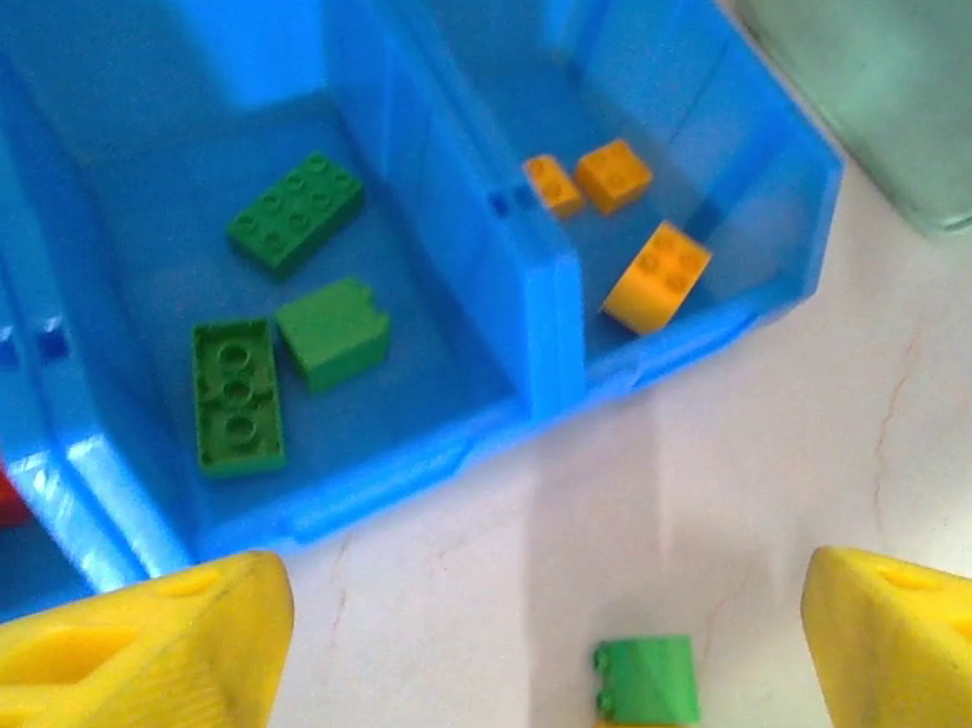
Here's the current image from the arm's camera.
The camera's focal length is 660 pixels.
[request] Coming at the green lego at [336, 333] from the same side as the yellow brick at [652, 291]: is that the right or left in the camera image?
[reply] right
[request] Suppose a half-photo thumbnail must exclude the green lego at [336, 333]. Which half, left or right, should it show?
[reply] right
[request] Laying a cloth over one half of the frame, left or right, which half leaves the green brick at [236, 378] uncovered?
[reply] right
[request] To push the yellow brick at [652, 291] aside, should the gripper travel along the right or left part of the frame?
[reply] right
